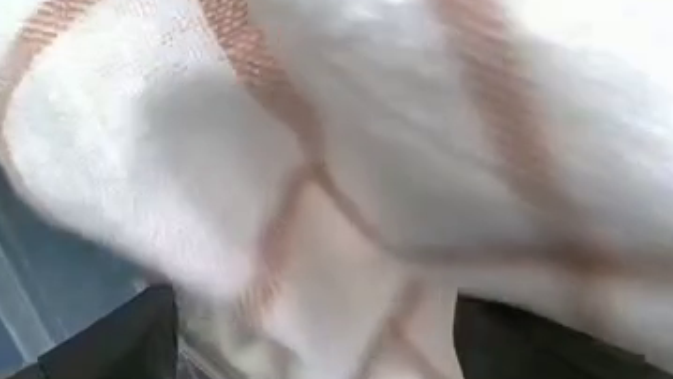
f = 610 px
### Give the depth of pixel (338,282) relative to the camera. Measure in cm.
About 10.7 centimeters.

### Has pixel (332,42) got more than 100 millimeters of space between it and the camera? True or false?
False.

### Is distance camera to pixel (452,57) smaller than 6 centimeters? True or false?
False.

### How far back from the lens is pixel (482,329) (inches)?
About 3.9 inches.

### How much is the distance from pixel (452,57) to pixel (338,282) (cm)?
About 4.5 centimeters.

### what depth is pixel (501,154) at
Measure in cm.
About 8.7 centimeters.

